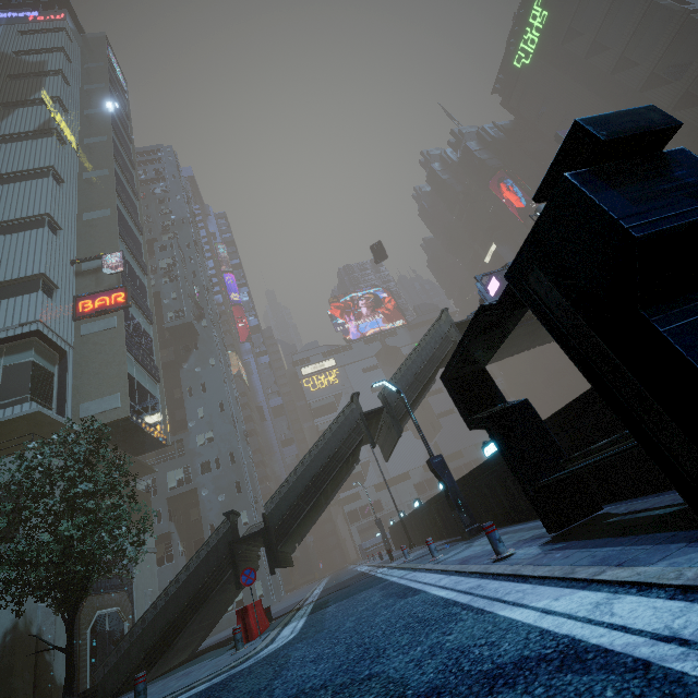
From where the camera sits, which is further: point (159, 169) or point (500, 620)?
point (159, 169)

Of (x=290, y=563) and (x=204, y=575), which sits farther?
(x=290, y=563)

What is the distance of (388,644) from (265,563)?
3362 cm

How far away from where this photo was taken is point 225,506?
110 feet

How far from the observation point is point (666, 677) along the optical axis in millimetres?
1681

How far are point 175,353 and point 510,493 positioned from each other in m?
41.0

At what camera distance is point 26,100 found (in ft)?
107

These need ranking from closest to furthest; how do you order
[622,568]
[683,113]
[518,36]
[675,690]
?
[675,690] → [622,568] → [683,113] → [518,36]

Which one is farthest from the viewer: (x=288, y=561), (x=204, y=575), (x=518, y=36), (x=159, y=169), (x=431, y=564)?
(x=518, y=36)

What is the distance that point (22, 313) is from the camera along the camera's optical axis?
19891 mm

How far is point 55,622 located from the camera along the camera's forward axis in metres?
14.4

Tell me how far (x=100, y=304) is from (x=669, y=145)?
73577 mm

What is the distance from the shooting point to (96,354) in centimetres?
2203

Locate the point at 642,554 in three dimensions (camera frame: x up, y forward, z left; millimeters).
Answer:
(-2030, 3445, -2902)

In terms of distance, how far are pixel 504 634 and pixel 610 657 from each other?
1.20 meters

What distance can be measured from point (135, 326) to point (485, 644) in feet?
97.4

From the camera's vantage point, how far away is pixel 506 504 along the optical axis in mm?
10977

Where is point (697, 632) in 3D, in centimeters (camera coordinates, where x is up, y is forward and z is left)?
(-155, 192, -191)

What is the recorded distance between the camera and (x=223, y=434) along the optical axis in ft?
122

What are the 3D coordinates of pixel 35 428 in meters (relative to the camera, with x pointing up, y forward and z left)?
(-3.98, 17.55, 15.76)

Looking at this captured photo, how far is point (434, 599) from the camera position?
217 inches

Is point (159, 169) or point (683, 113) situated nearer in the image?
point (683, 113)

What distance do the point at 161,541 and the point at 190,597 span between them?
25204mm
